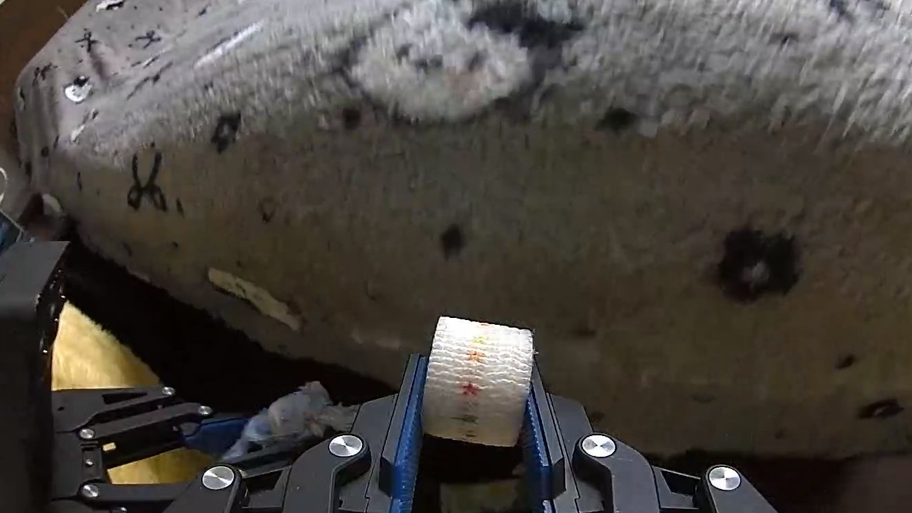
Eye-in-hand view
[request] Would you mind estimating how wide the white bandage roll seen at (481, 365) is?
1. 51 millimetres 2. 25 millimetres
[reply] 2. 25 millimetres
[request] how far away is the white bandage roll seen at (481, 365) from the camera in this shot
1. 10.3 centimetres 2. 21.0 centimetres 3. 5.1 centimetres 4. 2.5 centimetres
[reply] 1. 10.3 centimetres
